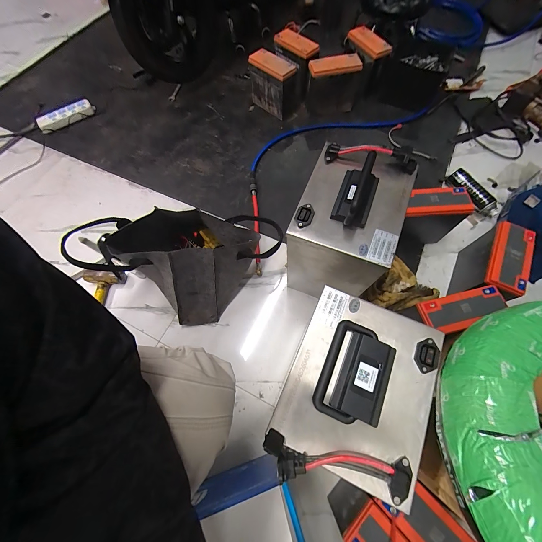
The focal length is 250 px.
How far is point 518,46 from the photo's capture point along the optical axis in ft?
3.725

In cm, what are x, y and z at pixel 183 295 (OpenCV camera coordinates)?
(-22.7, 6.5, 64.0)

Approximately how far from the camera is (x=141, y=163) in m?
0.940

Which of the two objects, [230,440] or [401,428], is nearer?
[401,428]

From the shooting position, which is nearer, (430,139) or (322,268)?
(322,268)

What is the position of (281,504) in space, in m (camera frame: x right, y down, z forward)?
(0.016, 0.359, 0.378)

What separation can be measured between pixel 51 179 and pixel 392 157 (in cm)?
116.0

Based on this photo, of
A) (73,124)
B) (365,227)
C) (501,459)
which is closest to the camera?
(501,459)

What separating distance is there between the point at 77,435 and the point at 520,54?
1.935 meters

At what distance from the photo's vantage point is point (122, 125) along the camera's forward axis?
1.002 metres

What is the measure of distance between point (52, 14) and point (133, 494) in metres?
1.896

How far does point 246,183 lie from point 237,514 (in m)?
0.859

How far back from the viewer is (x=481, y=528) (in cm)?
23.0

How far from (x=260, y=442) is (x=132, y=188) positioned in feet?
2.989

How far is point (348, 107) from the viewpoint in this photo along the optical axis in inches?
39.35

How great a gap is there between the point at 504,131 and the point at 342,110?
61.7cm

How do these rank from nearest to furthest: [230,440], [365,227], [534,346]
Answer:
[534,346] → [365,227] → [230,440]

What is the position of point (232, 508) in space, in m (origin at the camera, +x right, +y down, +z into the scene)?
(-0.060, 0.372, 0.385)

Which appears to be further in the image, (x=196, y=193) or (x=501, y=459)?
(x=196, y=193)

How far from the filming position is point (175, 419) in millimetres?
280

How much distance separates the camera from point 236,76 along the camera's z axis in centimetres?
107.7

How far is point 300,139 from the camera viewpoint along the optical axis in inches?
37.73

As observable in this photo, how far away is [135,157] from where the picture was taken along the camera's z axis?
0.953 m
